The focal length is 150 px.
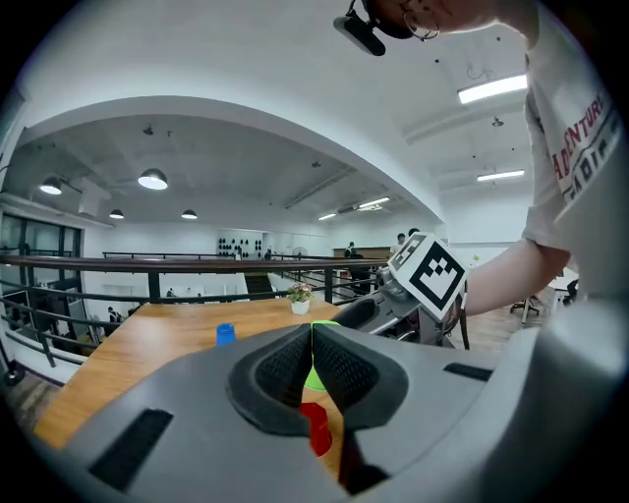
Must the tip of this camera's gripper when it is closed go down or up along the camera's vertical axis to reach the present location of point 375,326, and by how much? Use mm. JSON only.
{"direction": "down", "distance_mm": 26}

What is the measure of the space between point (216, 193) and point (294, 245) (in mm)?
3376

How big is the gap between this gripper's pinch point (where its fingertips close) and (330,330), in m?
0.019

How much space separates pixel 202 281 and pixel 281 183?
4.413 meters

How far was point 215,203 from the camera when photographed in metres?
4.568

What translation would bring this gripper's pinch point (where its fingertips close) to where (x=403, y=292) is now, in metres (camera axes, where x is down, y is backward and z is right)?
(-0.010, -0.035, 0.092)

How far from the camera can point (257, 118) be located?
907mm

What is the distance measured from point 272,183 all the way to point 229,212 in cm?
192.4

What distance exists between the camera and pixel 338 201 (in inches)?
208.71

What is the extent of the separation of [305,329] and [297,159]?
3908mm

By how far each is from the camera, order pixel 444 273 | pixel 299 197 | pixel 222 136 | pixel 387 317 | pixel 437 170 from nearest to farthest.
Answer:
pixel 444 273
pixel 387 317
pixel 222 136
pixel 437 170
pixel 299 197

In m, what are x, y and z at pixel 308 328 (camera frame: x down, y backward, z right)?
(0.054, -0.099, -0.003)

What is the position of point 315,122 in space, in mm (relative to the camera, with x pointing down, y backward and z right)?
(-1207, -1117, 35)

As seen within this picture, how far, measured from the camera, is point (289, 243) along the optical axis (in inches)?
208.24

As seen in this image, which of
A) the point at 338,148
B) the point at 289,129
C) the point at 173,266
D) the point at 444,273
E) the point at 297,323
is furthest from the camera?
the point at 338,148

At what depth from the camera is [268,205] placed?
5.454 meters

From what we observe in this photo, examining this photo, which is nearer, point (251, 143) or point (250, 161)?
point (251, 143)

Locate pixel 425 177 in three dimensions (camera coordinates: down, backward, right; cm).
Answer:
(-181.0, -284.4, 271.0)

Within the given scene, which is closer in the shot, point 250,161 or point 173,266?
point 173,266

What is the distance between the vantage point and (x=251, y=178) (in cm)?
400.1

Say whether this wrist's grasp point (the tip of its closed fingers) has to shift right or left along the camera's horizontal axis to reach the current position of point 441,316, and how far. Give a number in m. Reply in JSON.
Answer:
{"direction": "right", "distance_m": 0.120}

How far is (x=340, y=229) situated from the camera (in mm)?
5894

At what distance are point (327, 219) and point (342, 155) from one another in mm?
4568

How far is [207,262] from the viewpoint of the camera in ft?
2.566

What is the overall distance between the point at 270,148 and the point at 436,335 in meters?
3.749

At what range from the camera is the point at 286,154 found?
9.991 feet

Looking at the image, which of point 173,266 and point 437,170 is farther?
point 437,170
